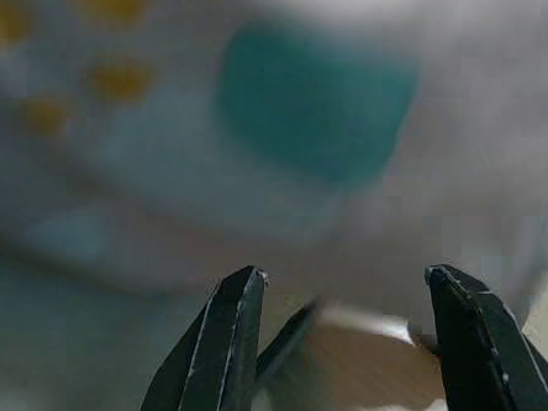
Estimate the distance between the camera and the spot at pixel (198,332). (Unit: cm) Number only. 9
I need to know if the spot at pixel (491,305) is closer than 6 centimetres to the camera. no
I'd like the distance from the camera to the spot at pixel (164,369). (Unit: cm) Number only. 8
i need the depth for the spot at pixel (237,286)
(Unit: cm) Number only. 10
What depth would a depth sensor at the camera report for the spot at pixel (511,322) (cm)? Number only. 9
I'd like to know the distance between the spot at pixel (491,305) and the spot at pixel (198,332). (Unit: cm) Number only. 5
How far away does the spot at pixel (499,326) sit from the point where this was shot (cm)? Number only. 8
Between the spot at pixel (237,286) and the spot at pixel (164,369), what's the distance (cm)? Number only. 2
